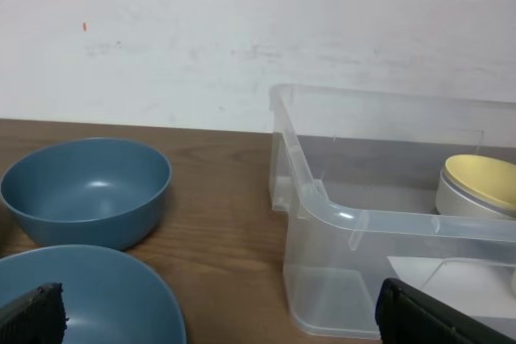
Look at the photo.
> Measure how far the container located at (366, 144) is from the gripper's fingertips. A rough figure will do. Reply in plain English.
The separation between the fingertips and the container located at (366, 144) measures 411 millimetres.
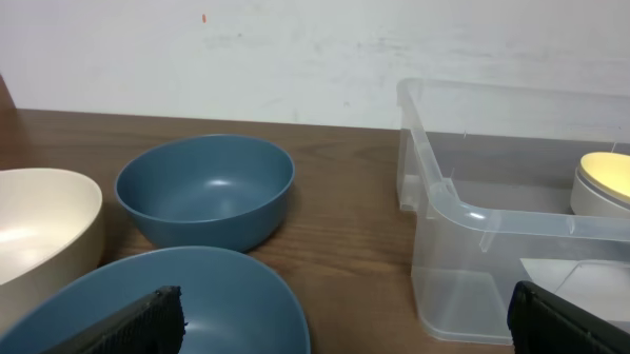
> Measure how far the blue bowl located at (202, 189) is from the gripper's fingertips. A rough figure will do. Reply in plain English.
The separation between the fingertips and the blue bowl located at (202, 189) measures 349 millimetres.
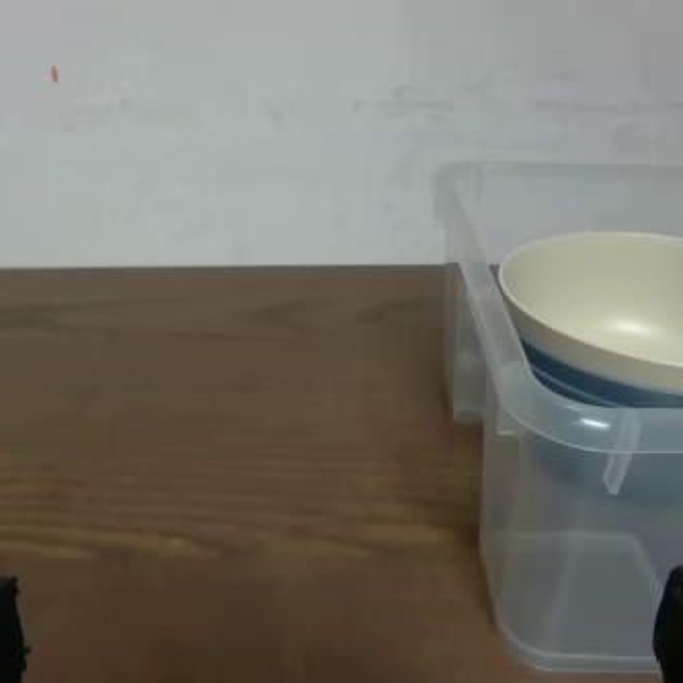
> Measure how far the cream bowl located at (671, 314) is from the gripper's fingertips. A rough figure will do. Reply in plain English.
The separation between the fingertips and the cream bowl located at (671, 314) measures 373 millimetres.
